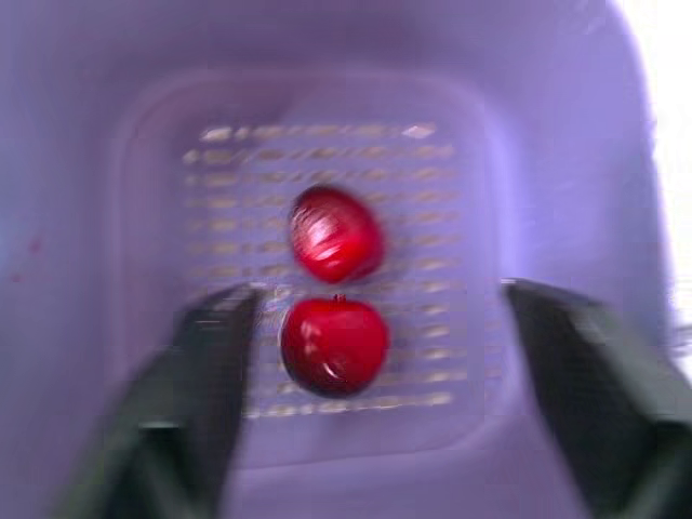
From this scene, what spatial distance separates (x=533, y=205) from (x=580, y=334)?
87 mm

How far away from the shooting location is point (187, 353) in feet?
0.22

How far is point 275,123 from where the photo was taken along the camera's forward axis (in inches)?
5.65

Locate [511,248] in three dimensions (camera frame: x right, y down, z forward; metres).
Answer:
(0.059, -0.005, 0.150)

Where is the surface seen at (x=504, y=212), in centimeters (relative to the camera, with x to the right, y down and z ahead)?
(5.7, -1.7, 15.2)

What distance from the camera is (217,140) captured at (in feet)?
0.47

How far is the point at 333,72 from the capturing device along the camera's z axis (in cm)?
14.4

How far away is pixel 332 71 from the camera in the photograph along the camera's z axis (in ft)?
0.47

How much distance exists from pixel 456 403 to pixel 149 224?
0.12 meters

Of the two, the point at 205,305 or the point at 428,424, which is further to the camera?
the point at 428,424

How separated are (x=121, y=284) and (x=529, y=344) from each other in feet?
0.40

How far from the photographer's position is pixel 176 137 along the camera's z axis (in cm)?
14.1

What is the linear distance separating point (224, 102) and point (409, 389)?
0.12m

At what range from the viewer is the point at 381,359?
0.13 metres

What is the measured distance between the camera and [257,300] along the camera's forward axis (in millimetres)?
98

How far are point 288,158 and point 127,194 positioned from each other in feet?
0.18

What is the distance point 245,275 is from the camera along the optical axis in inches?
5.53

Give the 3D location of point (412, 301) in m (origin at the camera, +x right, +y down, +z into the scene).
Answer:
(0.023, 0.014, 0.147)

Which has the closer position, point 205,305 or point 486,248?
point 205,305

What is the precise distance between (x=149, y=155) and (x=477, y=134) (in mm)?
114

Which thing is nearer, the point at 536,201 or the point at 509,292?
the point at 509,292
